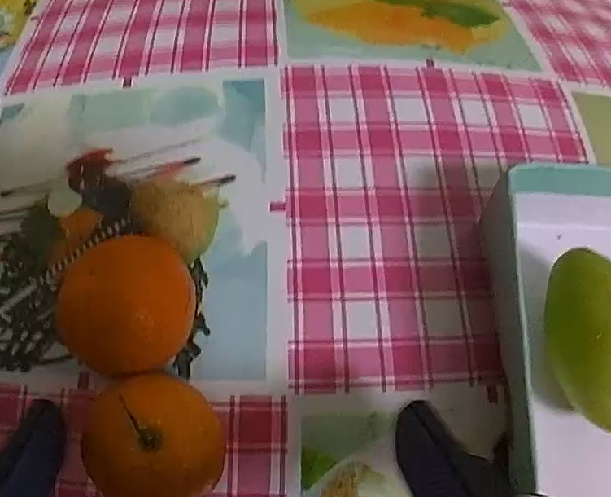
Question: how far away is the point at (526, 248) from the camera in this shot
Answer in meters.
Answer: 0.159m.

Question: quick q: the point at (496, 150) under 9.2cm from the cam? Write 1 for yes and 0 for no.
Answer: 0

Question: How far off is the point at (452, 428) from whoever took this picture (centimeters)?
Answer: 13.5cm.

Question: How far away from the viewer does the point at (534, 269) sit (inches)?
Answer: 6.2in.

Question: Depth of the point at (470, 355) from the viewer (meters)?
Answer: 0.145m.

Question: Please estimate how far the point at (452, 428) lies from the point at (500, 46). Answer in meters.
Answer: 0.167m.

